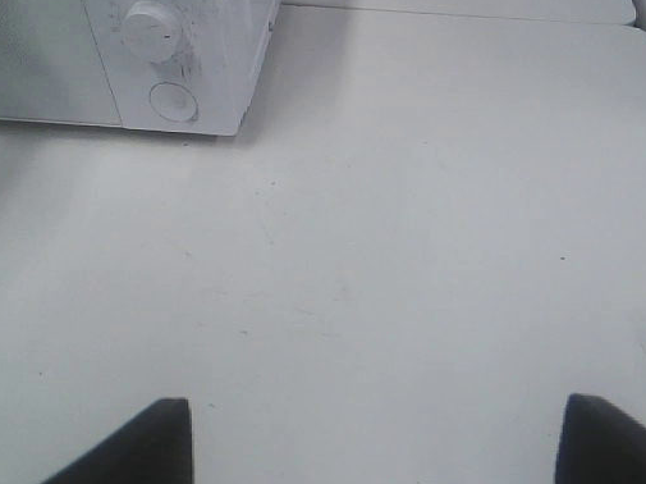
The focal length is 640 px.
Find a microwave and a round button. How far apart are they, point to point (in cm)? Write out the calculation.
Microwave: at (169, 63), depth ≈ 46.8 cm
Round button: at (173, 101), depth ≈ 49.6 cm
Offset in the image plane ≈ 2.1 cm
Depth offset = 49.6 - 46.8 = 2.8 cm
Straight-line distance = √(offset in the image plane² + depth offset²) = √(2.1² + 2.8²) = 3.5 cm
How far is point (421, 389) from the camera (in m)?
0.401
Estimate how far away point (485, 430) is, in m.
0.385
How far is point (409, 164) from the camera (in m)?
0.540
